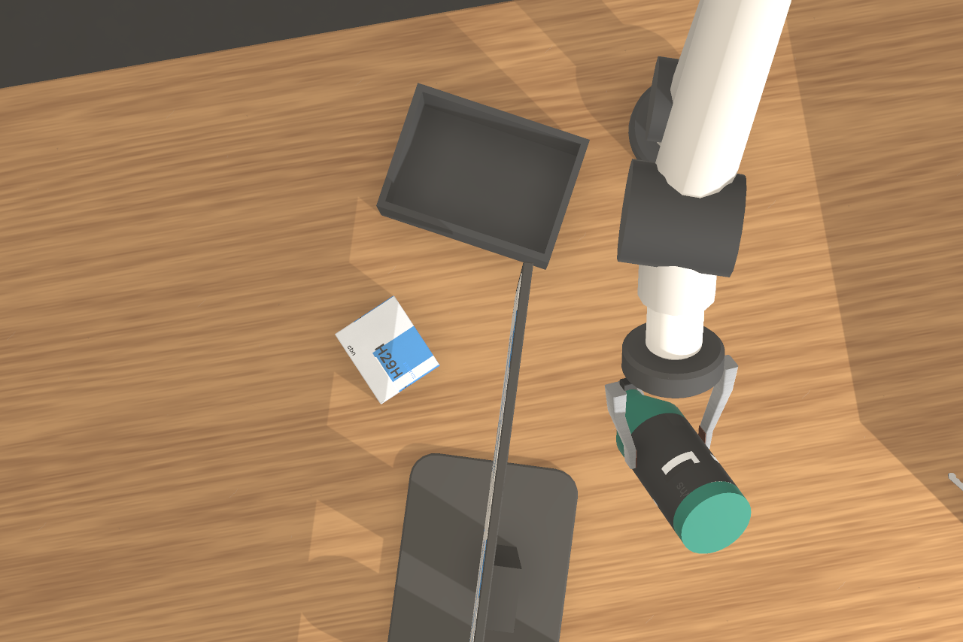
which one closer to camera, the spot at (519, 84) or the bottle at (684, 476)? The bottle at (684, 476)
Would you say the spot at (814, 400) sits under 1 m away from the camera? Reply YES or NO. NO
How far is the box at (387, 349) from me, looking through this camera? ~1.88 m
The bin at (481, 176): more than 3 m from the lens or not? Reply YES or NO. NO
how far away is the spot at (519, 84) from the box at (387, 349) ~0.30 m
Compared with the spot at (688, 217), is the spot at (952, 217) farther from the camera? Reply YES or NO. YES
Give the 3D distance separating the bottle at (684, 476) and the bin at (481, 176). ~0.51 m
